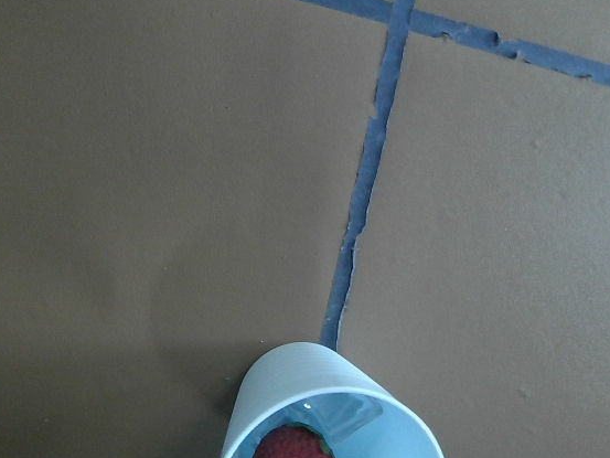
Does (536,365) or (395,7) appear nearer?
(395,7)

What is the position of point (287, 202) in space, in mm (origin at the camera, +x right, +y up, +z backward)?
(-8, 12, -234)

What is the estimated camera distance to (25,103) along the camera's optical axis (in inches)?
8.44

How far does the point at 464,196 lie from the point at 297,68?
0.099 metres

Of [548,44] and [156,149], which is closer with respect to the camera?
[156,149]

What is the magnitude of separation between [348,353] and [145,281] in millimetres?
100

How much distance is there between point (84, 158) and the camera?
0.721 feet

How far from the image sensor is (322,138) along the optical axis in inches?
9.22

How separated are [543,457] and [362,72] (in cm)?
21.7

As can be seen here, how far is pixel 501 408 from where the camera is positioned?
0.850ft

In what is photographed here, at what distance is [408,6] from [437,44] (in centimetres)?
2.2

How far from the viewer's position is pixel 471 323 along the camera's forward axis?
0.830ft

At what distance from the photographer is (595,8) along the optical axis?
0.249 m

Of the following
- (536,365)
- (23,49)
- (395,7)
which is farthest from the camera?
(536,365)

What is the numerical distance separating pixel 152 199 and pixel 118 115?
0.125 ft

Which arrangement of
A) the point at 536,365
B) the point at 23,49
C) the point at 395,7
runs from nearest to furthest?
the point at 23,49, the point at 395,7, the point at 536,365

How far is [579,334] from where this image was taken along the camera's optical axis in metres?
0.263

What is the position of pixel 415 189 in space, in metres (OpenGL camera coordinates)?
(0.052, 0.019, -0.243)

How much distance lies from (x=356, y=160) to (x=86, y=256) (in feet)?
0.419

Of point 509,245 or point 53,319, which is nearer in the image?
point 53,319

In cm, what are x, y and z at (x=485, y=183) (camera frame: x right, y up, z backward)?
(8.7, 2.2, -24.8)

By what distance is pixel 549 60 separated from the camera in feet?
0.812

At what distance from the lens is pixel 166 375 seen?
232 millimetres
